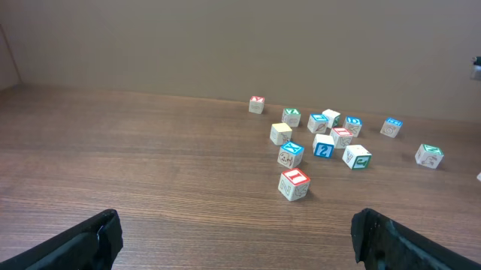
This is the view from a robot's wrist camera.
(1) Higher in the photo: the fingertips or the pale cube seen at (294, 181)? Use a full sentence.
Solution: The pale cube seen at (294, 181) is higher in the photo.
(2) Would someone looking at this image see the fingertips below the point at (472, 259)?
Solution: No.
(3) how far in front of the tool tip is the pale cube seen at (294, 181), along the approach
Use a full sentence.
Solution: Along the tool axis, the pale cube seen at (294, 181) sits beyond the tool tip by 19.9 centimeters.
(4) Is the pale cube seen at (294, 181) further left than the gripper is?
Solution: No
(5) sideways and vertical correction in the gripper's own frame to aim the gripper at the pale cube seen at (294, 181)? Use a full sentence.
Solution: Aligning the claw with the pale cube seen at (294, 181) in the gripper's own frame takes 7.4 centimeters right and 12.8 centimeters down.
